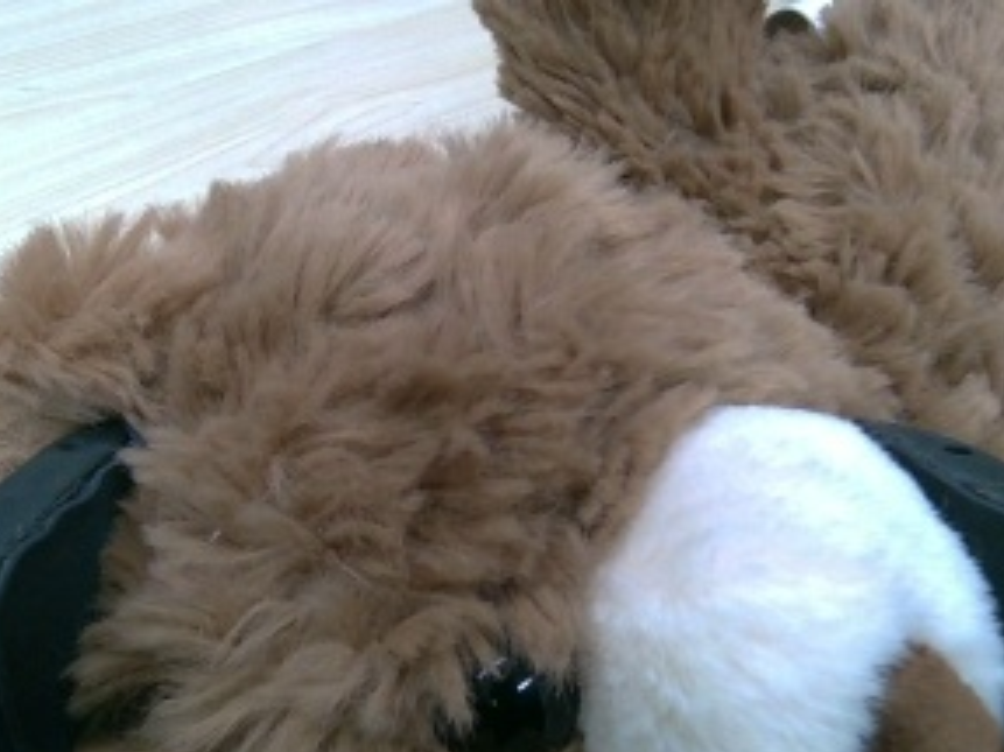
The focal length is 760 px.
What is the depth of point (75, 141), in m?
0.240
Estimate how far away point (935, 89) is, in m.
0.135
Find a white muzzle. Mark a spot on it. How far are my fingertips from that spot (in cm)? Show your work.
Where the fingertips would meet: at (494, 470), depth ≈ 11.4 cm
White muzzle: at (771, 592), depth ≈ 6.4 cm
Forward = object depth - fingertip depth = 6.4 - 11.4 = -5.0 cm
Right of the fingertips ≈ 1.9 cm
Down from the fingertips ≈ 0.7 cm
Straight-line distance = √(forward² + right² + down²) = √((-5.0)² + 1.9² + 0.7²) = 5.4 cm
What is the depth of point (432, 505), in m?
0.075
